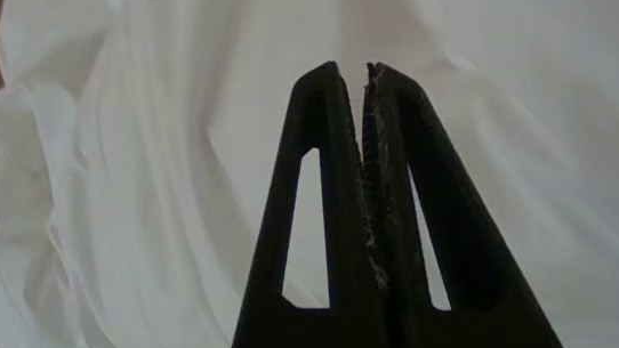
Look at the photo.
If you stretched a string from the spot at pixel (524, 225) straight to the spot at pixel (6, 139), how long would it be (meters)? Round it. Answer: 0.75 meters
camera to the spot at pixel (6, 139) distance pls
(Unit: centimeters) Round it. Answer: 84 centimeters
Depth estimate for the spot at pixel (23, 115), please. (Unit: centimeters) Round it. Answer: 84 centimeters
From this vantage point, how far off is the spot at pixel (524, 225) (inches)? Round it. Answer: 9 inches
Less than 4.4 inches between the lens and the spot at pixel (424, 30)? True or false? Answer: false
